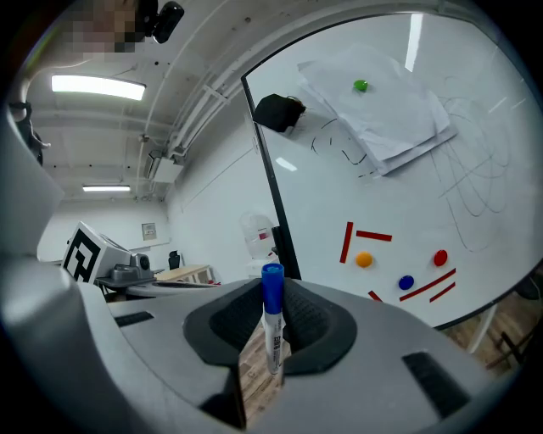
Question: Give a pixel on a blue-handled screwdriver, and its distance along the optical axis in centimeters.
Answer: I don't see the blue-handled screwdriver anywhere in the frame.

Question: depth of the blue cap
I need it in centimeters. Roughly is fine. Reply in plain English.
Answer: 10 centimetres or so.

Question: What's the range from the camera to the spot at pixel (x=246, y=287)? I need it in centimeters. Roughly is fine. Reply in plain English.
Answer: It's 9 centimetres away.

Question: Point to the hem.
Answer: The camera can't see the hem from here.

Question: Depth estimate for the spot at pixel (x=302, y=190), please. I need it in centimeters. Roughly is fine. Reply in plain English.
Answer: Roughly 26 centimetres.

